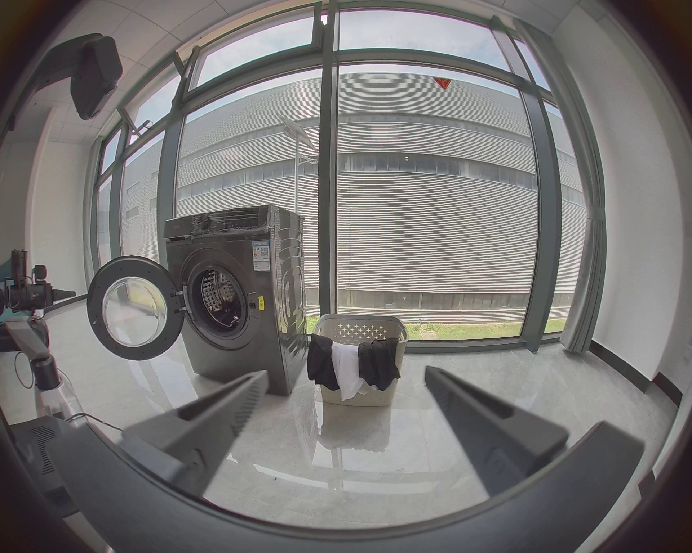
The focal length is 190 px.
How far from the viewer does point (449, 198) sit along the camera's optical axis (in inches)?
38.27

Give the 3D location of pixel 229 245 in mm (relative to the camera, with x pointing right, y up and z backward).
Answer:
(-433, 116, -625)

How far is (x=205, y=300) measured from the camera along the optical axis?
0.787m

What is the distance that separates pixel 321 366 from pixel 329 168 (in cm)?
93.8

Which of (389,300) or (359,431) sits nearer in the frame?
(359,431)

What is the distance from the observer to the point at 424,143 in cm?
91.2

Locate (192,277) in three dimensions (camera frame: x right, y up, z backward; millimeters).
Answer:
(-665, -1, -677)

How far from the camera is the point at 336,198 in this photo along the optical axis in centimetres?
104.2

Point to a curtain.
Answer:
(589, 288)

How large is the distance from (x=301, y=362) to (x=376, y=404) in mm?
459

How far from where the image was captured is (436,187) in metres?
0.971

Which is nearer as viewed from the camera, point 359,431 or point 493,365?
point 359,431

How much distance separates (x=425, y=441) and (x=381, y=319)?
560mm

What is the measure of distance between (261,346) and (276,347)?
68mm

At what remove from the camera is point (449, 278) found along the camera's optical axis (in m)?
1.056

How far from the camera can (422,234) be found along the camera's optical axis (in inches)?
40.44

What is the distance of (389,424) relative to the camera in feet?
2.039
